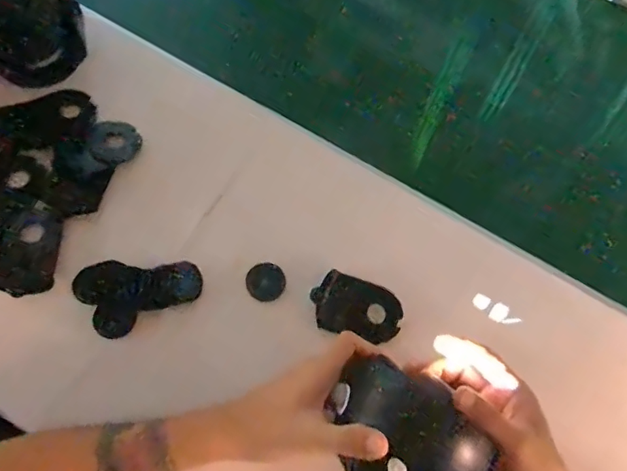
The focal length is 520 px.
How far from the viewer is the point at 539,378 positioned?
0.598m

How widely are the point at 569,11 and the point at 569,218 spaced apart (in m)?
0.344

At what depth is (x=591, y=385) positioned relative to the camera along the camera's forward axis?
22.27 inches

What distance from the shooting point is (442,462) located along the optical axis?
14.76 inches

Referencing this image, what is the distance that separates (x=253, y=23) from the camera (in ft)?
3.015

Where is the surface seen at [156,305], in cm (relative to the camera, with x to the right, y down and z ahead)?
(-14.7, 6.6, 48.6)

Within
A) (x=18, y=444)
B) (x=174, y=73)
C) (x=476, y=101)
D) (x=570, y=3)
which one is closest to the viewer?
(x=18, y=444)

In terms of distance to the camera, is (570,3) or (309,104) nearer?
(570,3)

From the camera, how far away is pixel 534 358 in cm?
61.1

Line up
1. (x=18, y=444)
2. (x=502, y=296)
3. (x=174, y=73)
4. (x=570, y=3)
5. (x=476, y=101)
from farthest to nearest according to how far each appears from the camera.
(x=476, y=101) > (x=570, y=3) > (x=502, y=296) > (x=174, y=73) > (x=18, y=444)

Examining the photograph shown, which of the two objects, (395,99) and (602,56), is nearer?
(602,56)

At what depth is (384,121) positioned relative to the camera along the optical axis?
96.1cm

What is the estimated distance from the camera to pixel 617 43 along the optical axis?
766 millimetres

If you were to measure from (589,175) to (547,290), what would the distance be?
0.355 metres

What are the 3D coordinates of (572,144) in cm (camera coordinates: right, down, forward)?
(42.7, -15.0, 85.9)

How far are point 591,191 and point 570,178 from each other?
0.044 meters

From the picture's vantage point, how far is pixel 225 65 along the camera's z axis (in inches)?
37.84

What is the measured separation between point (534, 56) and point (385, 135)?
0.277m

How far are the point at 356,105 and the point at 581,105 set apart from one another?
14.62 inches

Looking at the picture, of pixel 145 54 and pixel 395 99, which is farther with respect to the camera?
pixel 395 99

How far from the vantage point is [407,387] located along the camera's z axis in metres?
0.399

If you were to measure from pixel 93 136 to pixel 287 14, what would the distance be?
47.9 cm

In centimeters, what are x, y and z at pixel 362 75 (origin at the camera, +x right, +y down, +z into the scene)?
(8.6, -28.3, 91.9)
